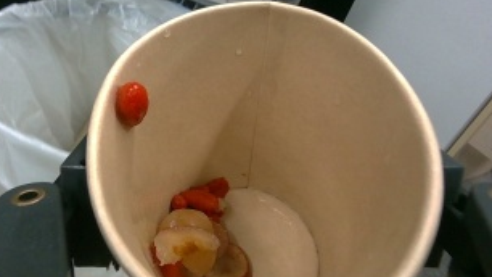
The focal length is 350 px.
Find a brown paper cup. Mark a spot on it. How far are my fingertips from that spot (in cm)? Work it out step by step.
Where the fingertips would meet: at (242, 125), depth ≈ 11.2 cm
Brown paper cup: at (287, 113), depth ≈ 12.9 cm
Forward = object depth - fingertip depth = 12.9 - 11.2 = 1.7 cm
Right of the fingertips ≈ 1.8 cm
Down from the fingertips ≈ -0.3 cm
Total distance = √(forward² + right² + down²) = √(1.7² + 1.8² + (-0.3)²) = 2.5 cm
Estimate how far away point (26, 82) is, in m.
0.271
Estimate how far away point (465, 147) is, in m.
1.332
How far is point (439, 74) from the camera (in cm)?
134.1
